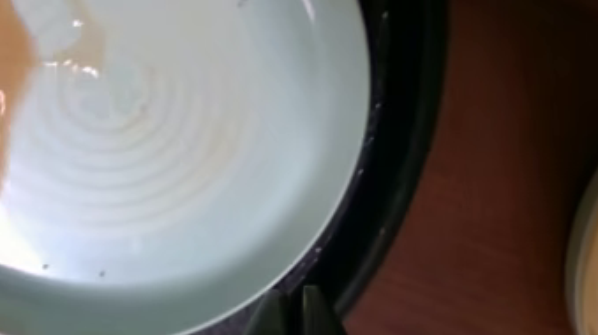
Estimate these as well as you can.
- depth from camera for the spot at pixel (306, 207)
[A] 22 cm [B] 10 cm
- A
- Estimate the distance from the camera to the spot at pixel (512, 9).
[A] 16 cm [B] 23 cm [C] 34 cm
- B
- Give me the depth of the spot at pixel (411, 186).
[A] 24 cm [B] 13 cm
- A
- Which has the larger distance to the camera, the spot at pixel (535, 297) or the spot at pixel (104, 67)?
[A] the spot at pixel (104, 67) [B] the spot at pixel (535, 297)
- B
- Next, the distance between the spot at pixel (316, 134) and the spot at pixel (104, 67).
[A] 1 cm [B] 3 cm [C] 5 cm [D] 8 cm
- D
- What's the range from the camera to the spot at pixel (286, 104)?
[A] 21 cm [B] 10 cm
- A
- What's the as-the-crow-flies distance from the spot at pixel (512, 9) to the spot at pixel (306, 207)?
[A] 3 cm [B] 6 cm [C] 12 cm [D] 2 cm
- C
- distance from camera to the spot at pixel (316, 134)?
[A] 22 cm [B] 14 cm
- A
